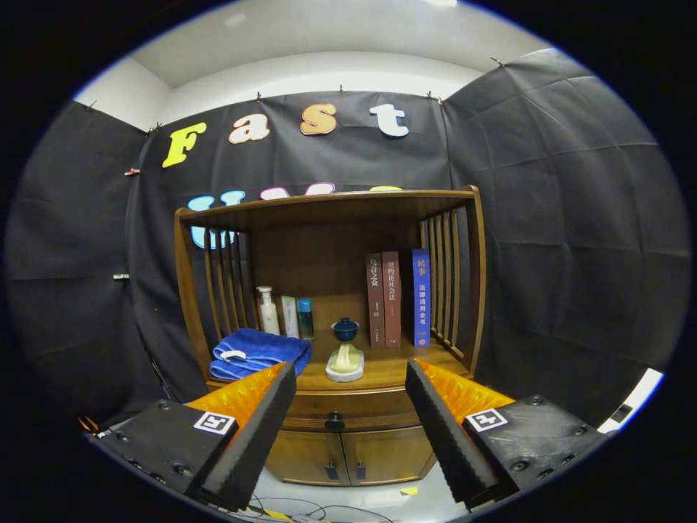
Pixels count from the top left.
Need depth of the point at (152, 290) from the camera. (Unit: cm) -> It's about 95.6cm away.
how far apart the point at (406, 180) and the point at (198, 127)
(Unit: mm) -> I'd say 1292mm.
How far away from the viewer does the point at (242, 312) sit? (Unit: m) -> I'd say 0.609m.
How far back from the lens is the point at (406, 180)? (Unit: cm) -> I'd say 108.3cm.
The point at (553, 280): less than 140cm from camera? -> yes
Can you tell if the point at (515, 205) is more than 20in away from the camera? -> yes
